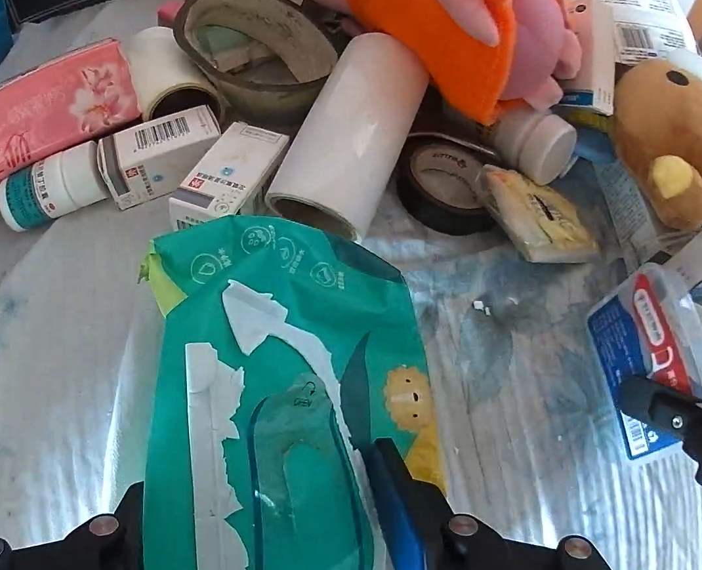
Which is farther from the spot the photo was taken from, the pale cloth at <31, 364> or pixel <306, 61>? Pixel <306, 61>
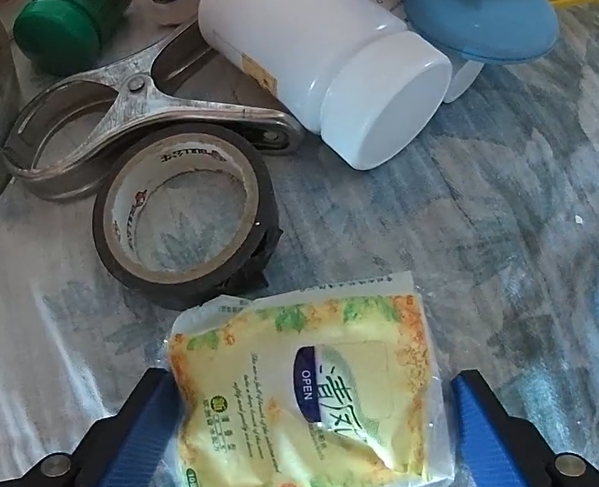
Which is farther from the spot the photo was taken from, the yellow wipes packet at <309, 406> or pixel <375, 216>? Pixel <375, 216>
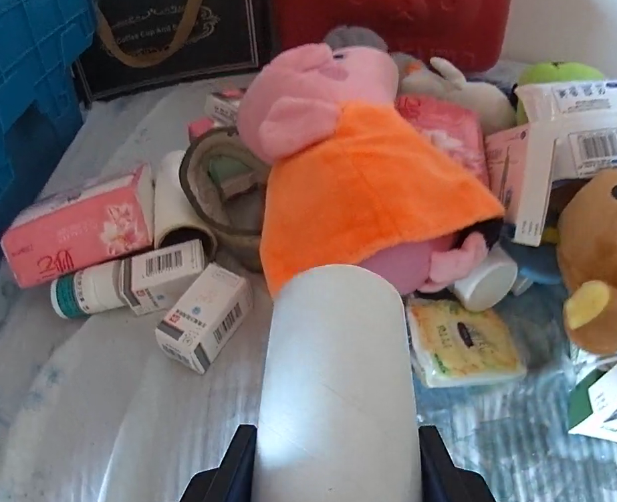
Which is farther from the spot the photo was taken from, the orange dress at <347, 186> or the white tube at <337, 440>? The orange dress
